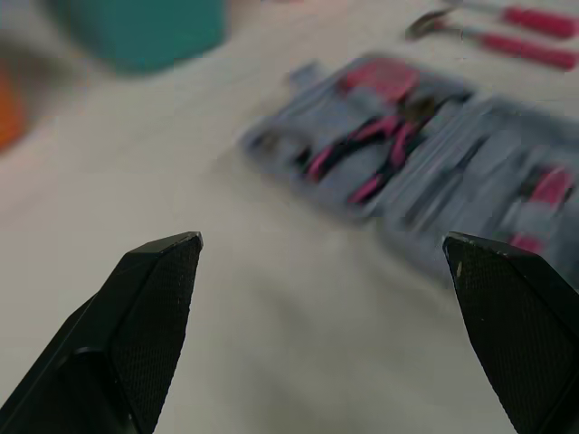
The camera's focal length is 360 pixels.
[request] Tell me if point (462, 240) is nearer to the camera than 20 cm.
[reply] Yes
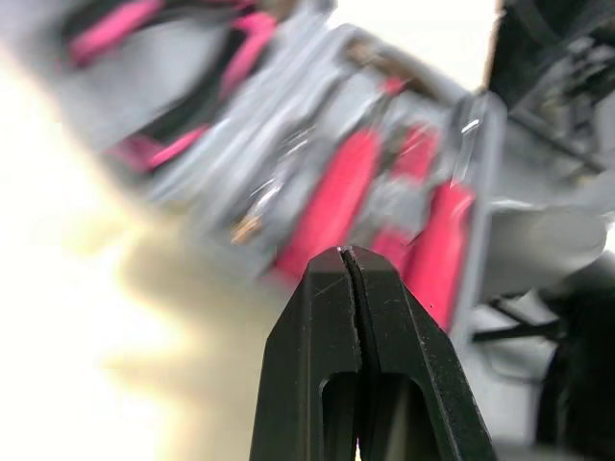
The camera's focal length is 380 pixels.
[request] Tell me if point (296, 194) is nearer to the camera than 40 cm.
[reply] Yes
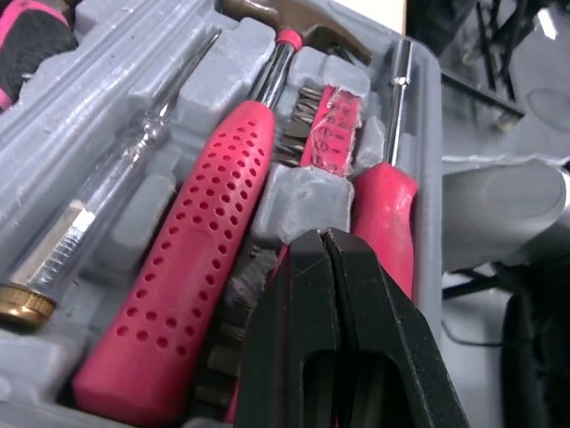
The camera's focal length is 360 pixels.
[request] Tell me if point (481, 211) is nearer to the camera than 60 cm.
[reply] Yes
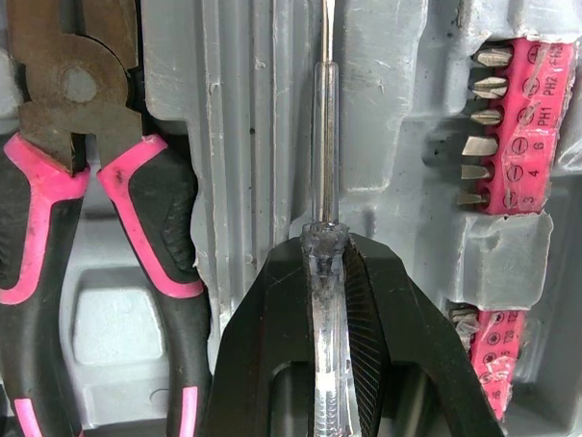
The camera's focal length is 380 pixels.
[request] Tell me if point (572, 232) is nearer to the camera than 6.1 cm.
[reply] No
